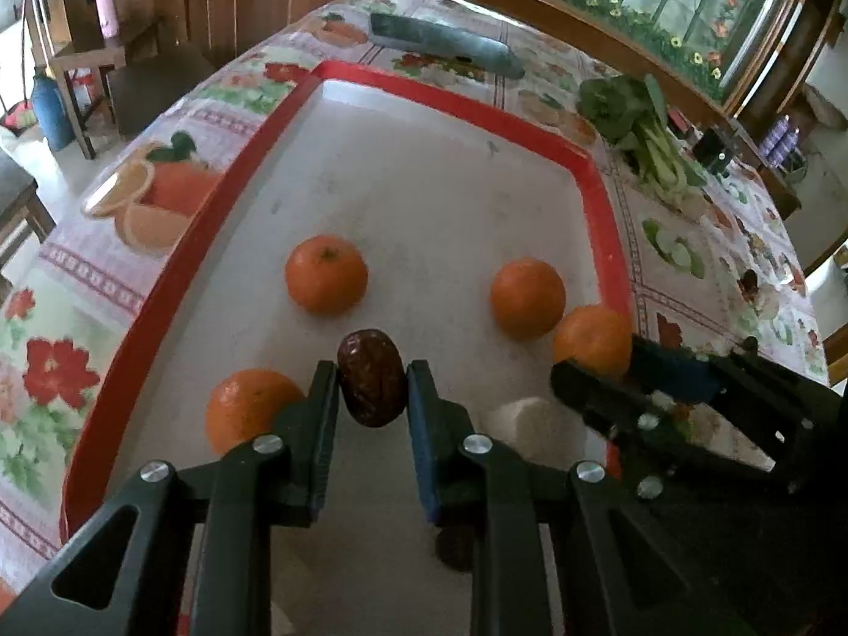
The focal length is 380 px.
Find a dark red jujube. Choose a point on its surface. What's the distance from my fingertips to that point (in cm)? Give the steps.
Where the fingertips would meet: pixel (369, 372), depth ≈ 13.1 cm
Dark red jujube: pixel (372, 384), depth ≈ 11.1 cm
Forward = object depth − fingertip depth = 11.1 − 13.1 = -2.0 cm
Right of the fingertips ≈ 0.1 cm
Down from the fingertips ≈ -0.1 cm
Distance = √(forward² + right² + down²) = √((-2.0)² + 0.1² + (-0.1)²) = 2.0 cm
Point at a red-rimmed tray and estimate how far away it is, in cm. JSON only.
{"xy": [600, 196], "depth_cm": 20.4}
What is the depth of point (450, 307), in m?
0.169
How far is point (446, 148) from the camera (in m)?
0.231
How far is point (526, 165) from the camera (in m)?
0.238
